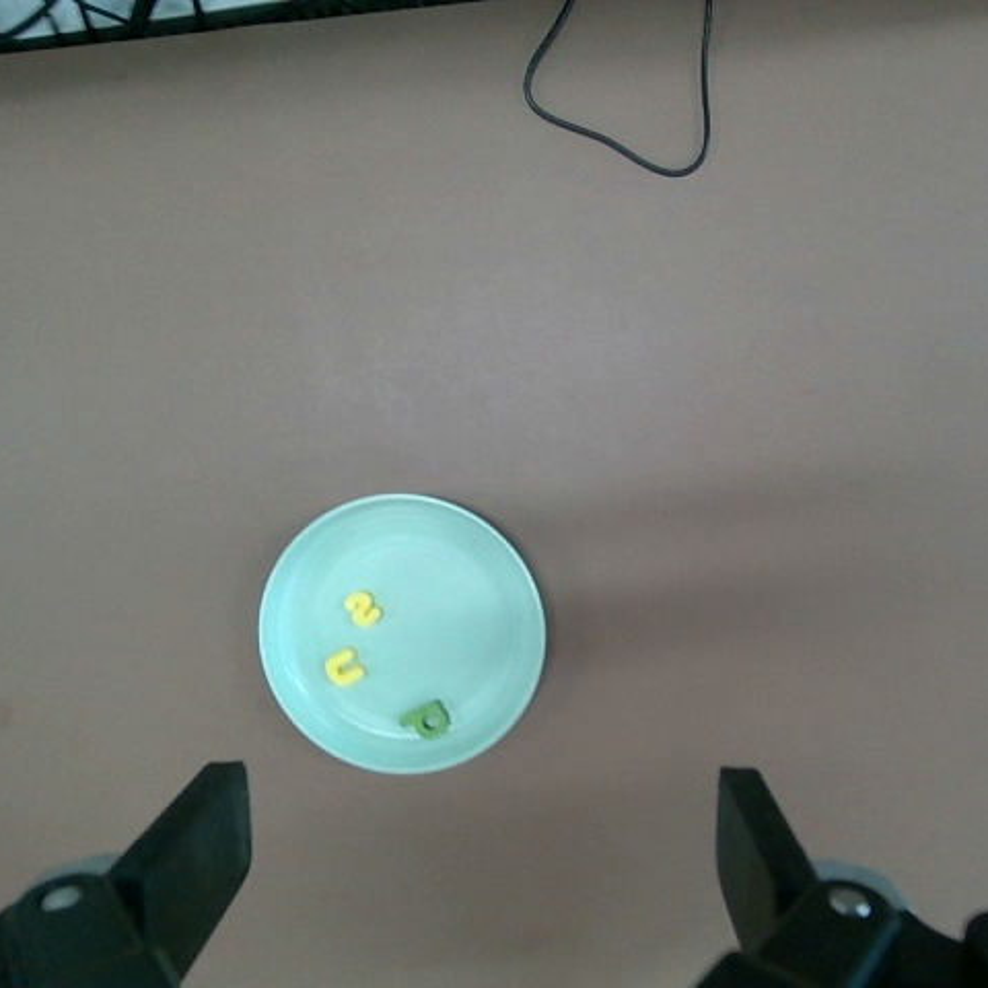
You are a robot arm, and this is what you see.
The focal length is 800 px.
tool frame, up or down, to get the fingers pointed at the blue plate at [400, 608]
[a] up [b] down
b

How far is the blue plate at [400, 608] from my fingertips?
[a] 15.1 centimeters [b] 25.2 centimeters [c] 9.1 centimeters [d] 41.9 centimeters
d

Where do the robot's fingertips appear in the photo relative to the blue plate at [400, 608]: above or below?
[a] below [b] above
a

